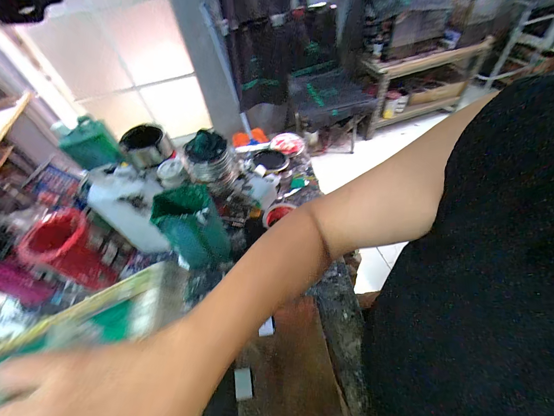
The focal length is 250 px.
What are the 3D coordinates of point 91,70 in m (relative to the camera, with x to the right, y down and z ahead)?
(-1.161, -0.865, 1.538)

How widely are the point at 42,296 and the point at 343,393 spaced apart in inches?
24.39

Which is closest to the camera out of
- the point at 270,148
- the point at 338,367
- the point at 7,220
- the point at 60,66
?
the point at 338,367

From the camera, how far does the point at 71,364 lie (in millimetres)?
156

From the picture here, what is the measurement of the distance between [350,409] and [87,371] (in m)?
0.396

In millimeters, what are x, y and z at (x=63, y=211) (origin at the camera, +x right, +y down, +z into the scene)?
(-401, 6, 460)

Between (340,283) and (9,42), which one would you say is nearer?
(340,283)

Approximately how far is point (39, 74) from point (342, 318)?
212.7 centimetres

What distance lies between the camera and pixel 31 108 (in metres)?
1.506

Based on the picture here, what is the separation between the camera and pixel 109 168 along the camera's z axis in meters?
0.553

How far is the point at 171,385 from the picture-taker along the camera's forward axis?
0.169 m

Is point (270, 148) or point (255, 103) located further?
point (255, 103)

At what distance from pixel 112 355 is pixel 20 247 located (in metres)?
0.430

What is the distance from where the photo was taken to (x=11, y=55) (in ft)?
4.426

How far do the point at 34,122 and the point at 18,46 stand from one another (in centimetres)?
40.4

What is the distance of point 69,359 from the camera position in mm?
158

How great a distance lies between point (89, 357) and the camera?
162 mm

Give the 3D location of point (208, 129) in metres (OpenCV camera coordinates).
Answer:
(-0.585, -0.677, 2.099)

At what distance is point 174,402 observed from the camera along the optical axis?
0.165 meters

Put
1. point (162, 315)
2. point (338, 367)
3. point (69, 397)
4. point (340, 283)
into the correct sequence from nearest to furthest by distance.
1. point (69, 397)
2. point (162, 315)
3. point (338, 367)
4. point (340, 283)

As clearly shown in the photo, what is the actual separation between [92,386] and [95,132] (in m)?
0.562

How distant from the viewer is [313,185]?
2.238 feet

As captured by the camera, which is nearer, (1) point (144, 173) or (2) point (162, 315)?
(2) point (162, 315)
